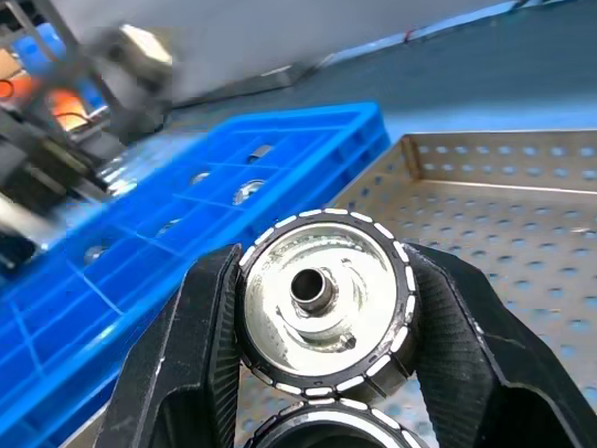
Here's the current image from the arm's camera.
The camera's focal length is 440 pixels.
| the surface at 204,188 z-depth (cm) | 42.0 |
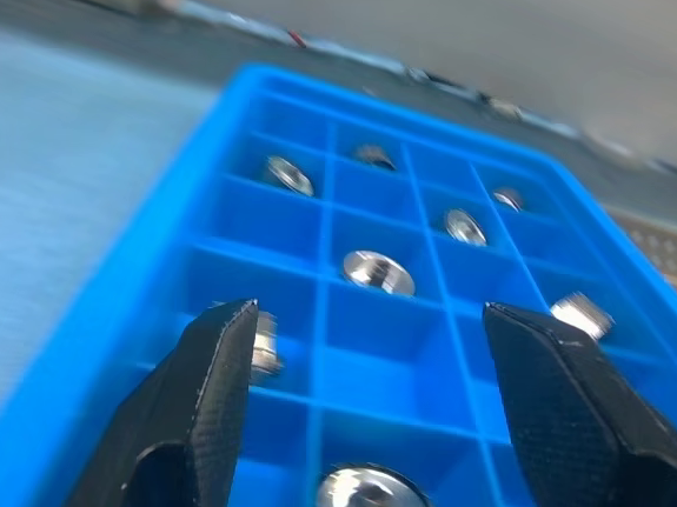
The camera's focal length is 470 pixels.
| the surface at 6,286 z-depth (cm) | 16.4 |
